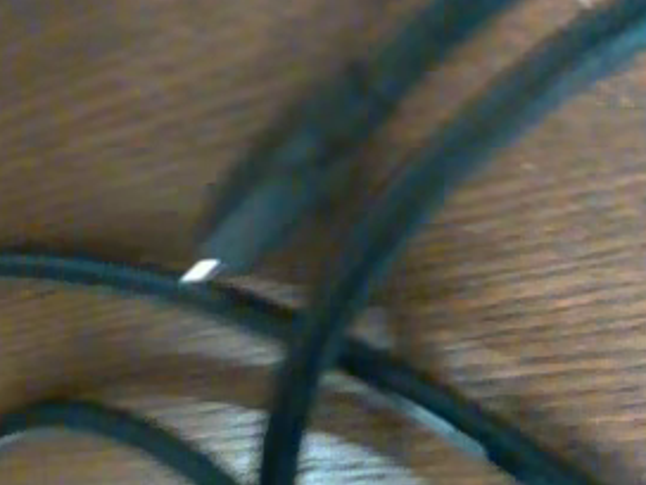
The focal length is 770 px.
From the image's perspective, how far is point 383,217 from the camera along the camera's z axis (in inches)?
3.98

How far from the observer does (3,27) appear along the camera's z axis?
0.392 feet

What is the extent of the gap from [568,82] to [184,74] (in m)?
0.052

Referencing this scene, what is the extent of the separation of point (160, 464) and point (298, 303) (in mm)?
44

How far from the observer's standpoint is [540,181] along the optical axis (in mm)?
95

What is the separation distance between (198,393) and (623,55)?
79mm

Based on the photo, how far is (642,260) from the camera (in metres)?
0.093

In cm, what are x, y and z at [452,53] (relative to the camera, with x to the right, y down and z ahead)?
(1.5, -2.3, 9.5)

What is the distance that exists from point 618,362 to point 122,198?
7.5 cm

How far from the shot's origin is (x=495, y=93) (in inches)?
3.65

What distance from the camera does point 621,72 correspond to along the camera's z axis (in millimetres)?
89

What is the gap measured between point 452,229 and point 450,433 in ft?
0.092

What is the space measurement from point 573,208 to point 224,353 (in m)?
0.057

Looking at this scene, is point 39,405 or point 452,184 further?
point 39,405

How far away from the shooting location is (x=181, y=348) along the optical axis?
0.123 metres

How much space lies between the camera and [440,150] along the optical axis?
96mm

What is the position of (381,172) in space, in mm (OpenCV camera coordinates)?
(8, -9, 103)

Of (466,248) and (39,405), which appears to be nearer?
(466,248)

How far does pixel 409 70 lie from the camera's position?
95 millimetres

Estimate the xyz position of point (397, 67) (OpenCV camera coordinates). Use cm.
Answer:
(0.9, -2.1, 9.6)

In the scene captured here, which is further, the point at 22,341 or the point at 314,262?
the point at 22,341
